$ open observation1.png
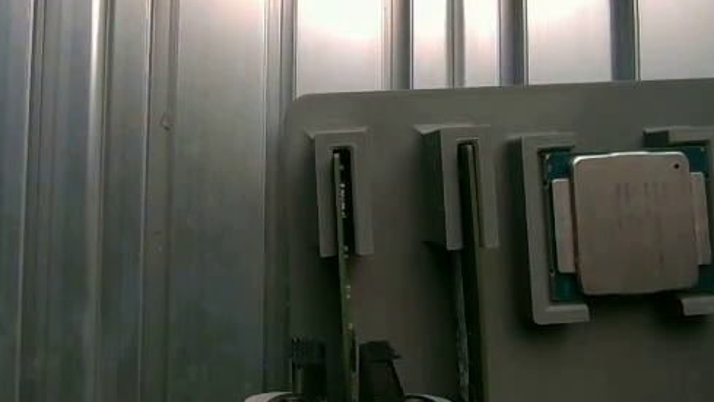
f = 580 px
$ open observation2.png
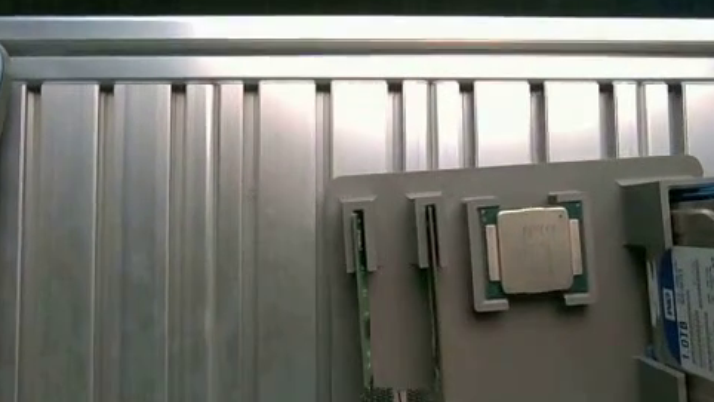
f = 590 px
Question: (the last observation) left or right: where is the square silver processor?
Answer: Right.

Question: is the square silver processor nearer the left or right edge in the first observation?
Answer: Right.

